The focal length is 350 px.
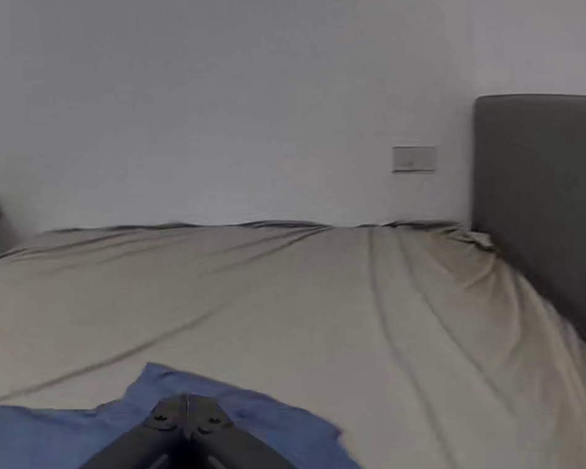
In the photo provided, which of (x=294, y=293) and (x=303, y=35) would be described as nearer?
(x=294, y=293)

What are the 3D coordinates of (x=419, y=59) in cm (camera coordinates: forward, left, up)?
(120.8, -51.1, 64.0)

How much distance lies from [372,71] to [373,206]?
51.1 centimetres

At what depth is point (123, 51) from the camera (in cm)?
118.5

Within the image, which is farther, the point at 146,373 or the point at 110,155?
the point at 110,155

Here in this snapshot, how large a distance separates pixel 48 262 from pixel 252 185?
33.11 inches

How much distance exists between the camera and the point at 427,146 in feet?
4.316

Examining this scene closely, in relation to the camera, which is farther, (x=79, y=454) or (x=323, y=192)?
(x=323, y=192)

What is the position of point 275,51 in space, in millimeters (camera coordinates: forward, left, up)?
(1205, 31, 672)

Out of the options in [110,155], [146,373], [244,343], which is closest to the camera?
[146,373]

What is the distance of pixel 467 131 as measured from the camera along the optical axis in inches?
50.71

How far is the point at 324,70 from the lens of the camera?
1231mm

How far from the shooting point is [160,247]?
1.194m

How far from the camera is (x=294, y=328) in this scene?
0.739 meters

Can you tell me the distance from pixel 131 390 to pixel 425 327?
0.607 meters

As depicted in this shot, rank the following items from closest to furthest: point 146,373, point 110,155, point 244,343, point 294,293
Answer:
point 146,373, point 244,343, point 294,293, point 110,155

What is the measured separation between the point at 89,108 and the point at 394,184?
4.217 ft

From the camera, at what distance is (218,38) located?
118.6cm

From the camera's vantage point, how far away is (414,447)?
446 mm

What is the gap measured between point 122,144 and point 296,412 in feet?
4.127

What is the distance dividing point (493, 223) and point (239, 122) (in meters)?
0.995

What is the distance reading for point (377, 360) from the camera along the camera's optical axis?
63.8cm

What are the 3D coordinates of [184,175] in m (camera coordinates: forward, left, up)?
(1.360, 0.428, 0.243)
